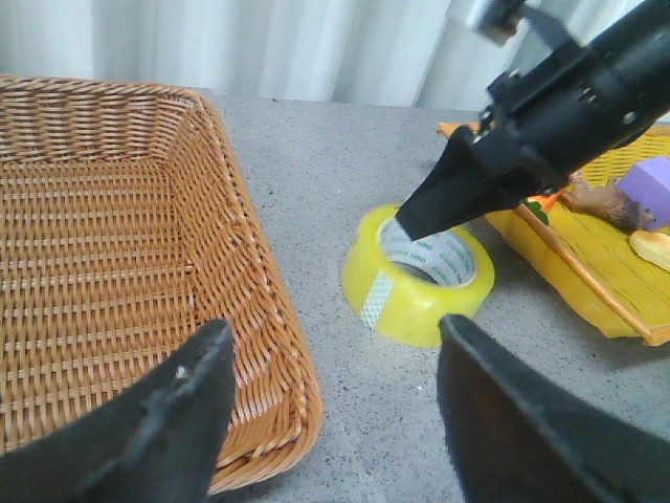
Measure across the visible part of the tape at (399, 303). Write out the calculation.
True size ≈ 10.2 cm
Opposite edges: (350, 251), (480, 304)
Size in pixels = √((480 - 350)² + (304 - 251)²) = 140 px
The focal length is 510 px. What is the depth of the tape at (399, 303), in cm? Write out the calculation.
Distance = focal length · true size / size in pixels = 510 · 10.2 / 140 = 37.2 cm
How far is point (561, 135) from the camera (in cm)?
26.5
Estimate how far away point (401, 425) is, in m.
0.329
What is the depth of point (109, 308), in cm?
32.1
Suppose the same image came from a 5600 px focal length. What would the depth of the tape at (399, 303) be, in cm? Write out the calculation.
Distance = focal length · true size / size in pixels = 5600 · 10.2 / 140 = 408.0 cm
